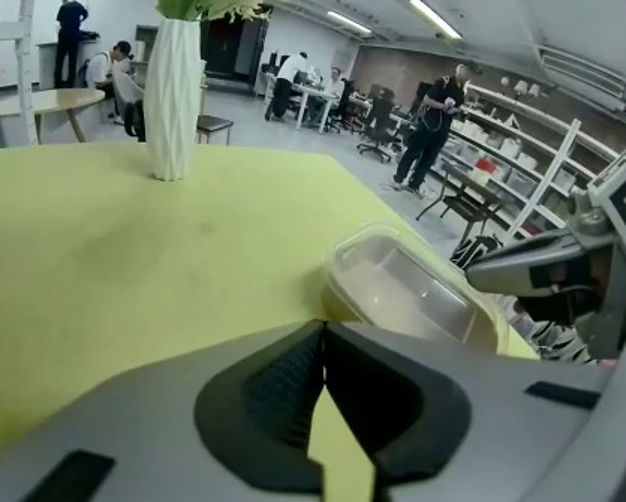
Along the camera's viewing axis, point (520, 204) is 2.781 m out.
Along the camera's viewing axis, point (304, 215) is 0.328 m out.
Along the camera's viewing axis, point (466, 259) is 1.478 m out.
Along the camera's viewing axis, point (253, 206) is 0.306 m out.
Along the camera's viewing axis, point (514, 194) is 2.730 m out.
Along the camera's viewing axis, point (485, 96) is 2.810 m out.
